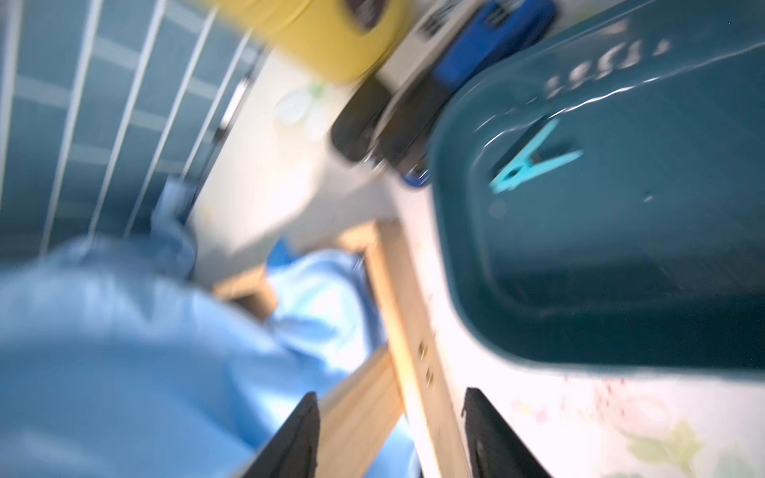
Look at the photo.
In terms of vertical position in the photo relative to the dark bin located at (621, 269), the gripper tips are further down.
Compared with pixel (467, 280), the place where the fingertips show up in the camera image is lower.
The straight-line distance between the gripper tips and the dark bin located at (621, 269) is 7.3 inches.
